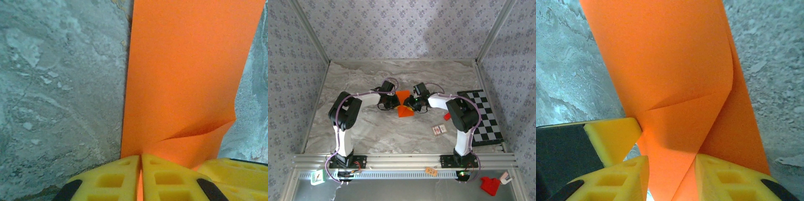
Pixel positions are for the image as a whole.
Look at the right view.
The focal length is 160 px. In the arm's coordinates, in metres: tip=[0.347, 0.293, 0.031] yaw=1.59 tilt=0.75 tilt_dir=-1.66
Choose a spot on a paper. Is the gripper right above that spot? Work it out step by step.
Paper: at (661, 63)
Going straight down, the gripper lands at: (683, 154)
Gap right in the picture ≈ -0.015 m
Gap up in the picture ≈ 0.053 m
Picture right, in the arm's axes = (cos(yaw), sin(yaw)) = (cos(1.59), sin(1.59)) = (-0.019, 1.000)
Picture up, in the arm's axes = (-sin(yaw), cos(yaw)) = (-1.000, -0.019)
Move = gap right × picture right + gap up × picture up = -0.015 × (-0.019, 1.000) + 0.053 × (-1.000, -0.019) = (-0.053, -0.016) m
Target = tip + move = (0.347, 0.293) + (-0.053, -0.016) = (0.294, 0.277) m
Distance to move = √((-0.053)² + (-0.016)²) = 0.055 m
Lined up (within 0.02 m)? 0.055 ≥ 0.02, so no
